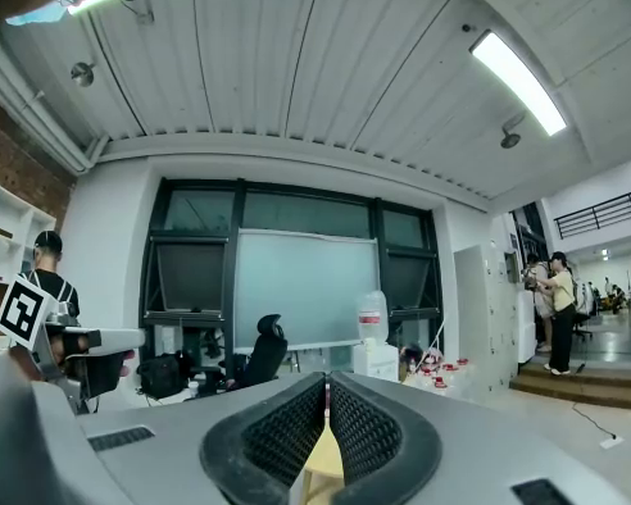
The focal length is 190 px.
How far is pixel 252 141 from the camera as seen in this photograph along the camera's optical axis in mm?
1830

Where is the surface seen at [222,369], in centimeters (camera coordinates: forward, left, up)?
(159.6, 92.8, -111.3)

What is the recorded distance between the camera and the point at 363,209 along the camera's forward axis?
251.8cm

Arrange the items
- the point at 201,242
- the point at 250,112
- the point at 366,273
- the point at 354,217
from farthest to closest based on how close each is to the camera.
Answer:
the point at 354,217 → the point at 366,273 → the point at 201,242 → the point at 250,112

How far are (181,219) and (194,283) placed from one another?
75.2cm

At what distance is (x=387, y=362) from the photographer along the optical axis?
53.01 inches

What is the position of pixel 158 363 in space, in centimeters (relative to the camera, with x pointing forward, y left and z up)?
(128.6, 140.6, -92.0)

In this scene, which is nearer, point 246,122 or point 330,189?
point 246,122

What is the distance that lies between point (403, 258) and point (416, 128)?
59.31 inches

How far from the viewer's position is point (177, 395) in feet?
4.02

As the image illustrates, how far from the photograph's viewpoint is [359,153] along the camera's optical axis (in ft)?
6.82

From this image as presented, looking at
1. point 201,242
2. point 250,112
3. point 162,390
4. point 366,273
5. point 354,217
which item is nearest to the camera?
point 162,390

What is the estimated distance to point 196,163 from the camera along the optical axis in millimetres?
1769

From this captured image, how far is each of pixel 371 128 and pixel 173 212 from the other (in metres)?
2.29

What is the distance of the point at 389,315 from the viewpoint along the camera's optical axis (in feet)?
6.65

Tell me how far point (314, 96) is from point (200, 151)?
119.1 centimetres

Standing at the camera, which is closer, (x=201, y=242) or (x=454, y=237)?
(x=201, y=242)

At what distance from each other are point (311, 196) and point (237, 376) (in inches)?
82.49

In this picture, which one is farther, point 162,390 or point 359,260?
point 359,260

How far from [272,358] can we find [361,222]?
1902mm

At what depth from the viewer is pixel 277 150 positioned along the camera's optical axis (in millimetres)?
1894

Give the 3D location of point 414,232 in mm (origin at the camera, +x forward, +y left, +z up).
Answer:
(2637, -1443, 316)

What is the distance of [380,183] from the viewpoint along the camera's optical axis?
217.5 cm
